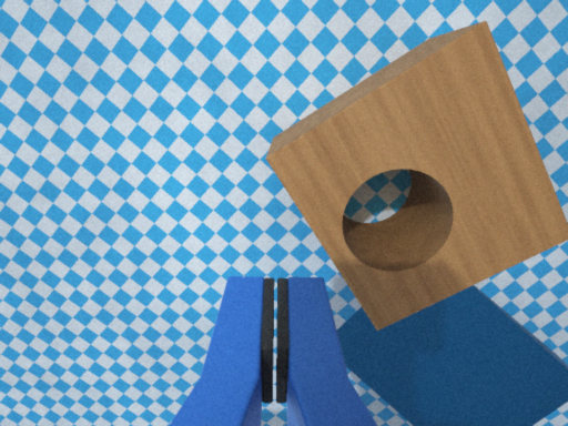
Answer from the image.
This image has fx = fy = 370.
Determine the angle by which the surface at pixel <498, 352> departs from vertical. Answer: 78°
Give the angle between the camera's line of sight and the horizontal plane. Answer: 70°
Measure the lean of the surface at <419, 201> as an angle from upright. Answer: 0°
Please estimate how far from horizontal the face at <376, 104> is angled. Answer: 0°
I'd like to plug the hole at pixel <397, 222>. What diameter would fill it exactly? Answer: 36 millimetres
